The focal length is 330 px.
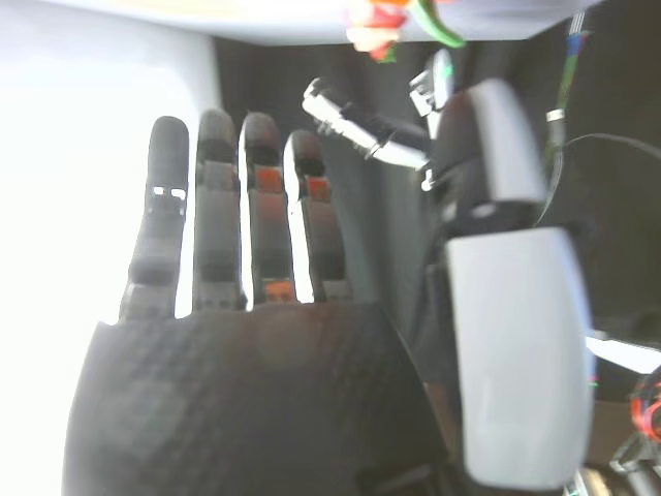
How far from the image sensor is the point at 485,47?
2.532 feet

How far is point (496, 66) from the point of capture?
2.558ft

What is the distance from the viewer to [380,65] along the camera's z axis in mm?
852

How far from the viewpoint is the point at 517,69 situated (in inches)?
30.36
